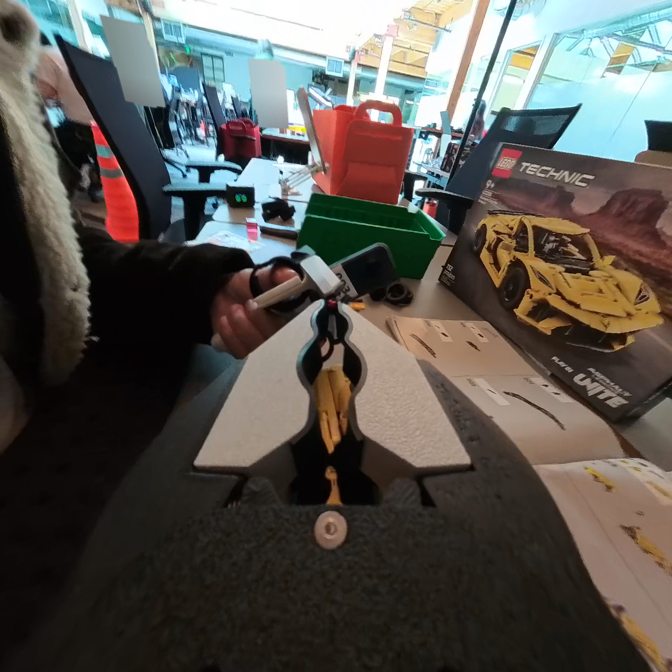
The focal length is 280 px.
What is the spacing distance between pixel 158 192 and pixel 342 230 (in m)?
0.903

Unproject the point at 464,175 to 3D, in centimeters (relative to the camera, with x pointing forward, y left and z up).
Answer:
(127.8, -58.3, 72.9)

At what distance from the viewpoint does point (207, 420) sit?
75 millimetres

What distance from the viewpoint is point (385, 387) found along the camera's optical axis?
0.278 feet

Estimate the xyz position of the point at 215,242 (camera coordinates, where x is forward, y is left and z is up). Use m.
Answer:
(0.621, 0.266, 0.206)

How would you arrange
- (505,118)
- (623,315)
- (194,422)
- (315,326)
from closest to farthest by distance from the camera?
(194,422) → (315,326) → (623,315) → (505,118)

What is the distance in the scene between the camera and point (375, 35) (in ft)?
15.665

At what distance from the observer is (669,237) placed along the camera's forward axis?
12.02 inches

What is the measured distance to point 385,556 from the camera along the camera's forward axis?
0.046 meters

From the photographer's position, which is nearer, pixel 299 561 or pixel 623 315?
pixel 299 561

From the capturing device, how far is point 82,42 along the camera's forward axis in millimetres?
3887

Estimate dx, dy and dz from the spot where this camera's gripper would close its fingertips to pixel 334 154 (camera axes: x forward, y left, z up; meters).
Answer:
(0.821, 0.005, 0.611)

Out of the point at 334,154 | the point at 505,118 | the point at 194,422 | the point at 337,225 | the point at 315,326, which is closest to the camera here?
the point at 194,422

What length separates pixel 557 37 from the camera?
13.736 feet

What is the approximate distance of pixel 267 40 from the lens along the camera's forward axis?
14.833ft

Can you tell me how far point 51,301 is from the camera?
0.215m

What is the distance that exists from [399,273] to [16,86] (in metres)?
0.553

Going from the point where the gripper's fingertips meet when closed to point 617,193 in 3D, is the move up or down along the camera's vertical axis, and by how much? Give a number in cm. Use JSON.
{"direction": "up", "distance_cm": 15.8}

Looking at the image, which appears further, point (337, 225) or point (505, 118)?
point (505, 118)

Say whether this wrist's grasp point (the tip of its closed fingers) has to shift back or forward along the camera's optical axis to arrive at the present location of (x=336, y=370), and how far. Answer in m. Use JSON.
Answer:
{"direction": "forward", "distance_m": 0.133}

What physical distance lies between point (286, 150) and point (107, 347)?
10.808 feet

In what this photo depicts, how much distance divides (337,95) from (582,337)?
625.0 centimetres

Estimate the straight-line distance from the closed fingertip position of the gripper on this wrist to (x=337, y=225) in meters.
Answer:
0.435

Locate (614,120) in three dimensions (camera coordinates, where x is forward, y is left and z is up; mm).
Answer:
(3454, -3411, 2635)

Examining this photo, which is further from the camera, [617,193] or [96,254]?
[617,193]

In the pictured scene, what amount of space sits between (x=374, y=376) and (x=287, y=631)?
0.061 meters

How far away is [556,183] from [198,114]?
541.1cm
